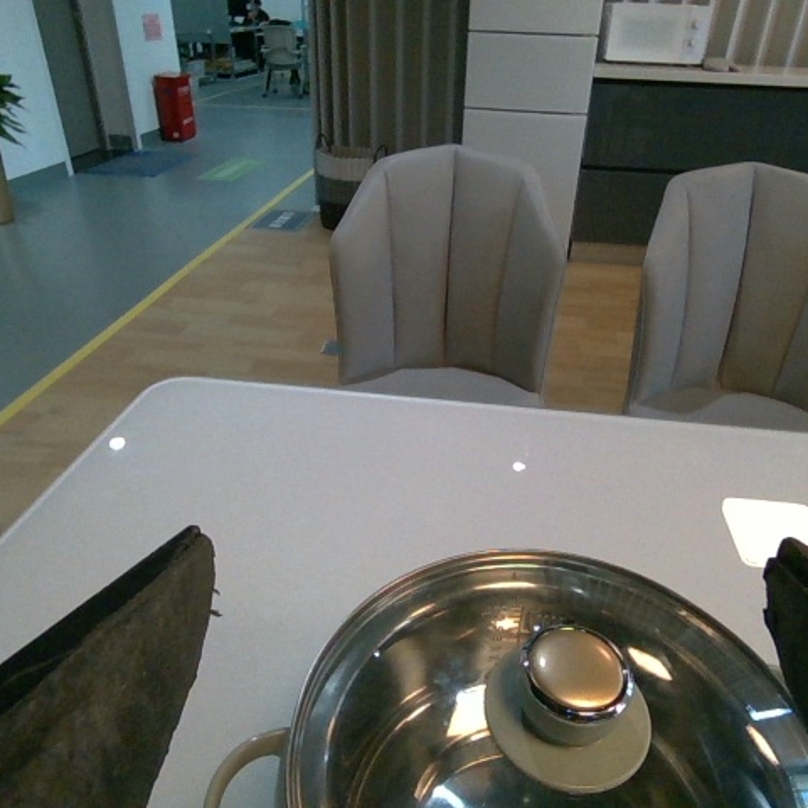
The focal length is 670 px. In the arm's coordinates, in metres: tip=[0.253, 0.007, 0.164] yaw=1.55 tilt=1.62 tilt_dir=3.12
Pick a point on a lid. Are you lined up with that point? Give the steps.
Lid: pixel (398, 724)
Going straight down, the gripper lands: below the picture
Offset right in the picture ≈ -0.014 m
Offset up in the picture ≈ 0.164 m
Picture right, in the arm's axes = (cos(yaw), sin(yaw)) = (cos(1.55), sin(1.55)) = (0.021, 1.000)
Picture up, in the arm's axes = (-sin(yaw), cos(yaw)) = (-1.000, 0.021)
Move = offset right × picture right + offset up × picture up = -0.014 × (0.021, 1.000) + 0.164 × (-1.000, 0.021) = (-0.164, -0.011) m
Goal = tip + move = (0.253, 0.007) + (-0.164, -0.011) = (0.089, -0.004) m
Distance to move = √((-0.164)² + (-0.011)²) = 0.164 m
Lined up (within 0.02 m)? 0.164 ≥ 0.02, so no
